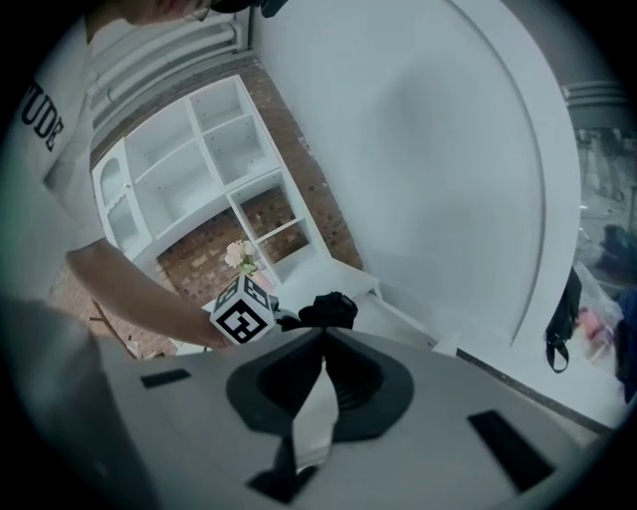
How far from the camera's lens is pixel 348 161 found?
69.9 centimetres

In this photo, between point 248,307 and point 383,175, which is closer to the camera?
point 248,307

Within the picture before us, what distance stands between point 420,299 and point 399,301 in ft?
0.764

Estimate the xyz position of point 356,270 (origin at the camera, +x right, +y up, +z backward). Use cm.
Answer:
(12.6, -5.6, -55.6)

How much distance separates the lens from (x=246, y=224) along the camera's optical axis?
637 mm

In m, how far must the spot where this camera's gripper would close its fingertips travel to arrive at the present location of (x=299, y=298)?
0.470

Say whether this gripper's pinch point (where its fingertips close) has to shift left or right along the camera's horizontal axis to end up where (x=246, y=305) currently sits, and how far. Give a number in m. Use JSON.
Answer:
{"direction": "left", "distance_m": 0.095}

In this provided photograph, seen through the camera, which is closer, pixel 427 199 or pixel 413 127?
pixel 413 127

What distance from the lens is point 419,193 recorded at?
0.469 m

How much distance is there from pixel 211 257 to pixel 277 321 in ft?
2.844

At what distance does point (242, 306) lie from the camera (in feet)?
0.595

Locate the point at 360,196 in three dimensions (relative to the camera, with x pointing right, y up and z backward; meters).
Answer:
(0.206, 0.324, -0.784)

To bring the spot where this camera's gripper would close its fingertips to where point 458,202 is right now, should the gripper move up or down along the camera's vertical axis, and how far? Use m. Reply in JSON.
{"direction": "up", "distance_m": 0.216}

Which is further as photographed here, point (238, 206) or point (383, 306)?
point (238, 206)

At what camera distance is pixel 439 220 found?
1.480 feet

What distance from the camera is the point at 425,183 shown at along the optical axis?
0.427 m

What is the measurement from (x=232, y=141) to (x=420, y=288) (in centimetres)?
130.0

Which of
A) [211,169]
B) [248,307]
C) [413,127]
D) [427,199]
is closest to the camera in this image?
[248,307]

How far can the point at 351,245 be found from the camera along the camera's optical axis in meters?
1.163

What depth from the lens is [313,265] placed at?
77.7 centimetres

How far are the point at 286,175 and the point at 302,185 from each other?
342 millimetres

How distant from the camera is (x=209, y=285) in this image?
0.850m

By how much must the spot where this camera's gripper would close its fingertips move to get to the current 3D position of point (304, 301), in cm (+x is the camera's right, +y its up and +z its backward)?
(-6.1, -11.0, -41.6)

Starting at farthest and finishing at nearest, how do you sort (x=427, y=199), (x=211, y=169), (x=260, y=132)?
(x=260, y=132), (x=211, y=169), (x=427, y=199)

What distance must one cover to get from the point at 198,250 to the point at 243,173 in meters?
0.553

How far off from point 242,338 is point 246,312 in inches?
1.72

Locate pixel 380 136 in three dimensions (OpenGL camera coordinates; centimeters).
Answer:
(21.6, 44.8, -46.1)
